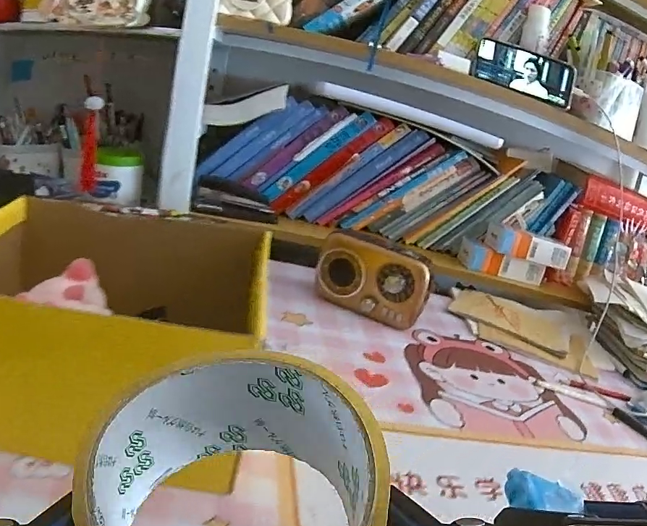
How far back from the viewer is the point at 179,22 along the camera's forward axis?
722 millimetres

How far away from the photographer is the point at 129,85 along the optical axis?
92.4cm

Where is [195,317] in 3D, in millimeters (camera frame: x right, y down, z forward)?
(-121, 51, 501)

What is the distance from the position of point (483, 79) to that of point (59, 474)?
754 millimetres

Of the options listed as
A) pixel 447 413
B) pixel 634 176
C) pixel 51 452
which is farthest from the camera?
pixel 634 176

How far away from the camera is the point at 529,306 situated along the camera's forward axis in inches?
34.36

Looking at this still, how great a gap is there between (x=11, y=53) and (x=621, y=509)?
113.5cm

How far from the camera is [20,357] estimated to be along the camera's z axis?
27.5cm

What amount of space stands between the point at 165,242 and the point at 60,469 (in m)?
0.233

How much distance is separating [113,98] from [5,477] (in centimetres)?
79.9

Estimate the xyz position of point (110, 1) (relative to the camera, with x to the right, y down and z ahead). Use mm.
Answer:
(-263, -364, 624)

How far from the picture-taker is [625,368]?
723 mm

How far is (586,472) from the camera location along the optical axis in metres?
0.452

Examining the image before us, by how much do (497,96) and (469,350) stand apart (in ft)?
1.266

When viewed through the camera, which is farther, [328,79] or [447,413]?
[328,79]

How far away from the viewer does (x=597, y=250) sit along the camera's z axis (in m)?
0.986

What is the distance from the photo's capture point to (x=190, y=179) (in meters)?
0.737

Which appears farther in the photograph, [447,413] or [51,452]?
[447,413]

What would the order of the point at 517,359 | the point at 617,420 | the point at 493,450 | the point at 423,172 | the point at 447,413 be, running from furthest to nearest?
the point at 423,172 → the point at 517,359 → the point at 617,420 → the point at 447,413 → the point at 493,450

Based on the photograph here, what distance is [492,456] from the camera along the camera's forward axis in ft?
1.453

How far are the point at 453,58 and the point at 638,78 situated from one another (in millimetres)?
323

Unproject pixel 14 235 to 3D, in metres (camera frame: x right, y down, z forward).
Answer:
(-0.279, -0.035, 0.438)
